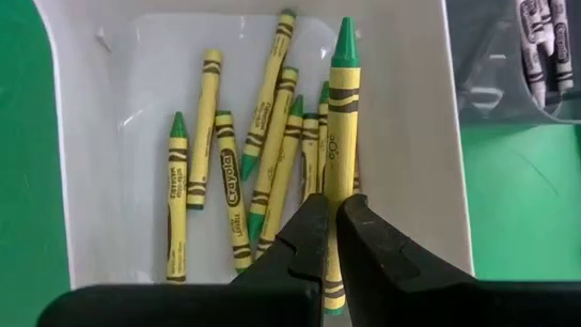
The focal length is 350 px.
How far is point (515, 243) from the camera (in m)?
0.233
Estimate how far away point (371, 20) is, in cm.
16.4
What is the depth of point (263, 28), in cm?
18.7
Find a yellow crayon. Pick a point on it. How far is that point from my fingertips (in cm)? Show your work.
Where the fingertips would meet: at (338, 213), depth ≈ 10.9 cm
Yellow crayon: at (197, 184), depth ≈ 17.0 cm
Forward = object depth - fingertip depth = 17.0 - 10.9 = 6.1 cm
Right of the fingertips ≈ -6.3 cm
Down from the fingertips ≈ -0.4 cm
Straight-line distance = √(forward² + right² + down²) = √(6.1² + (-6.3)² + (-0.4)²) = 8.8 cm
